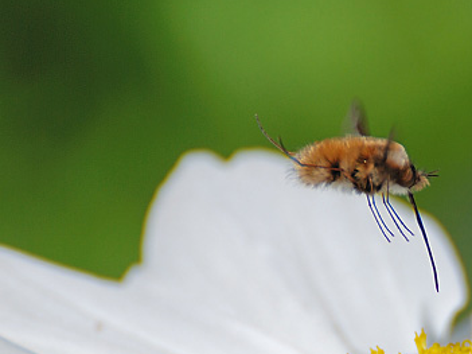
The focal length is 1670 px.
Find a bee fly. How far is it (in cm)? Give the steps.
Position in the image: (363, 172)
Edges: (256, 115), (437, 268)
Size in the image = sqrt((437 - 256)**2 + (268 - 115)**2) = 237 px
Real size ~ 1.8 cm
Distance = focal length * real size / size in the image = 1670 * 1.8 / 237 = 12.7 cm
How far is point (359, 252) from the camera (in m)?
0.149
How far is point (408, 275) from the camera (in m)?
0.147
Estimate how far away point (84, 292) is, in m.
0.133
